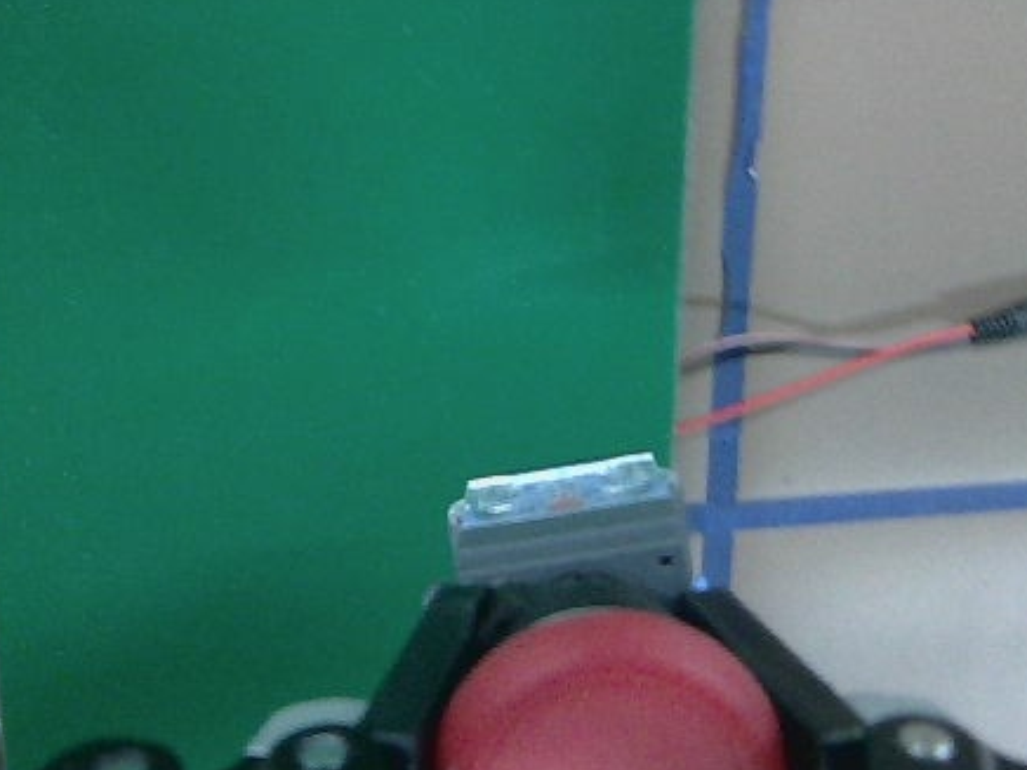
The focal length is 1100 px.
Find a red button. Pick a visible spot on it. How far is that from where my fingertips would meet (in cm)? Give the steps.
Where the fingertips would meet: at (582, 644), depth ≈ 16.0 cm
Red button: at (608, 742), depth ≈ 12.3 cm
Forward = object depth - fingertip depth = 12.3 - 16.0 = -3.7 cm
Right of the fingertips ≈ 0.0 cm
Down from the fingertips ≈ -0.2 cm
Total distance = sqrt(forward^2 + right^2 + down^2) = sqrt((-3.7)^2 + 0.0^2 + (-0.2)^2) = 3.7 cm
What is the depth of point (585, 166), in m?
0.229
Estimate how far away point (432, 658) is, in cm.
13.4
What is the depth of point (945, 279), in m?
0.325
